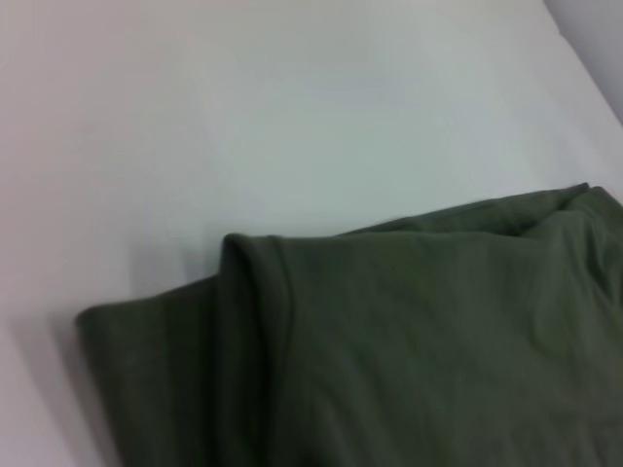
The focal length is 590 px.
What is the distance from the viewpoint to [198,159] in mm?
245

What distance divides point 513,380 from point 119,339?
21.4cm

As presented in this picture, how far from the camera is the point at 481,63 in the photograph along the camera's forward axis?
0.558 m

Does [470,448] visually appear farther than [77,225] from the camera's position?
Yes

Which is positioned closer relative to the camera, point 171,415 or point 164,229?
point 171,415

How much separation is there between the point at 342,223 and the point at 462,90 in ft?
0.839

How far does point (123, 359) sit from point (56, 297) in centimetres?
2.7

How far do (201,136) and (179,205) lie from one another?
0.136 ft

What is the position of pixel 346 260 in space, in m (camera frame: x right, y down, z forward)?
(0.017, 0.009, 0.251)

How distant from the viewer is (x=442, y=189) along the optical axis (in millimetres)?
380

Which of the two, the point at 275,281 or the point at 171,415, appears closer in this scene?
the point at 171,415

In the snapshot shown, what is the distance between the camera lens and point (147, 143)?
0.231m

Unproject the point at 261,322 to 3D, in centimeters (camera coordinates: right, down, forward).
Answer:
(-1.5, 3.0, 20.7)

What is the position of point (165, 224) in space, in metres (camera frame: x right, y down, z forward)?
(-0.051, -0.005, 0.218)

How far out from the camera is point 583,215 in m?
0.441

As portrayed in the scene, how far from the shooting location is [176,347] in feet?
0.635

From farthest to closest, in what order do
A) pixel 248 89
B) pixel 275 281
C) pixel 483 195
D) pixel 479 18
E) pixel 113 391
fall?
pixel 479 18
pixel 483 195
pixel 248 89
pixel 275 281
pixel 113 391

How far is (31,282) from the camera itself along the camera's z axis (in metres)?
0.175

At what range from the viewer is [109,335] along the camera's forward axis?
0.586 ft

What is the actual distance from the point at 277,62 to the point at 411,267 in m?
0.135

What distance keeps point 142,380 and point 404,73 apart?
0.321m

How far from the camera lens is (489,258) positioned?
0.308 metres

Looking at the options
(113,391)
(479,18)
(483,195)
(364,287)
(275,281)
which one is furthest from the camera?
(479,18)
